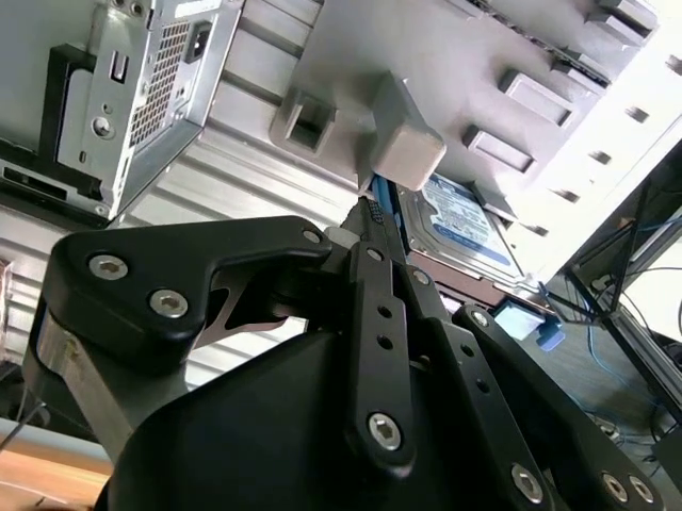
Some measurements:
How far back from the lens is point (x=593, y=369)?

Close to 1634 mm.

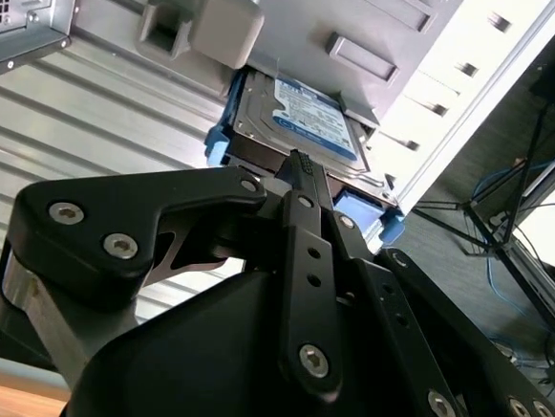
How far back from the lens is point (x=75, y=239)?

Close to 69 mm.

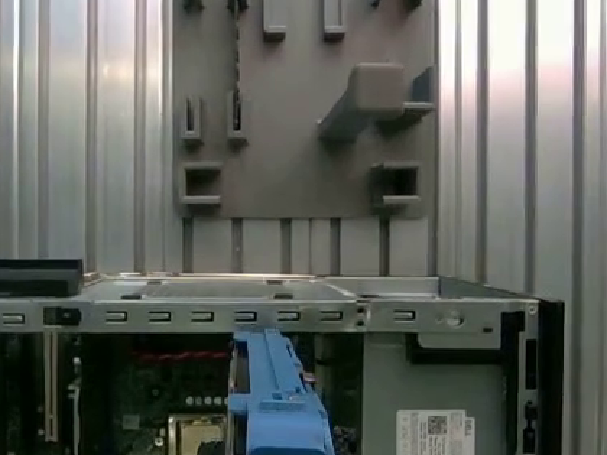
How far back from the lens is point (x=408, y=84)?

Close to 466 mm.

